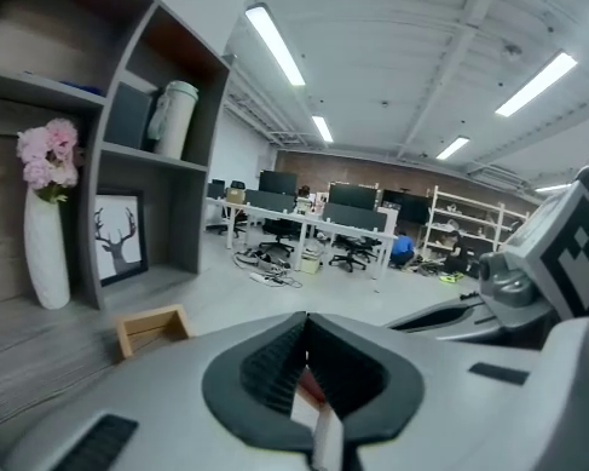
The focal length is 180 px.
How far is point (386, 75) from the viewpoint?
1776mm

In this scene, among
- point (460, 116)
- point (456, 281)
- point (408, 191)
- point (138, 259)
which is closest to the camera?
point (138, 259)

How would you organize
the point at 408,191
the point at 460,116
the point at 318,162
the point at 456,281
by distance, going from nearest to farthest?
the point at 460,116 < the point at 456,281 < the point at 408,191 < the point at 318,162

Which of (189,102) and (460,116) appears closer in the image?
(189,102)

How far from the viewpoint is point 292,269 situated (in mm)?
2574

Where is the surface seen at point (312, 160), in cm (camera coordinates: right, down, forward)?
(49.5, -208.6, 480.1)

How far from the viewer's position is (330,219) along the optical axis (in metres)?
2.303

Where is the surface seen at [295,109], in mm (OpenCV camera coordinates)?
(5, -2588, 3274)

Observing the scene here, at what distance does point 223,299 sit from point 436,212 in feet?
16.201

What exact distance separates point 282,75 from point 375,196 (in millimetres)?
2345

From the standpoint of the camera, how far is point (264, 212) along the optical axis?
100.99 inches

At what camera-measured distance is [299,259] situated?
99.62 inches

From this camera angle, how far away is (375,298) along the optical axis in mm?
2051

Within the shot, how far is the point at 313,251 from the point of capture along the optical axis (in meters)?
2.549

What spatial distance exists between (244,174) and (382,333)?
489.1 centimetres

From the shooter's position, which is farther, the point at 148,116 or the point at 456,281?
the point at 456,281

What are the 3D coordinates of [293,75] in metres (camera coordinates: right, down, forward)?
(-0.033, -1.900, 1.731)

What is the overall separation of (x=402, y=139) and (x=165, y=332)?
4.810 metres

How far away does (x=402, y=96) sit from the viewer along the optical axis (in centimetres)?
208.9

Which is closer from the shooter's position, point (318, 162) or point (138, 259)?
point (138, 259)

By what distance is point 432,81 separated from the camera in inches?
61.41

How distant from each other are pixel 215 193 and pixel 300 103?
2172mm

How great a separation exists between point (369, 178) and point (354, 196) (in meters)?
2.678
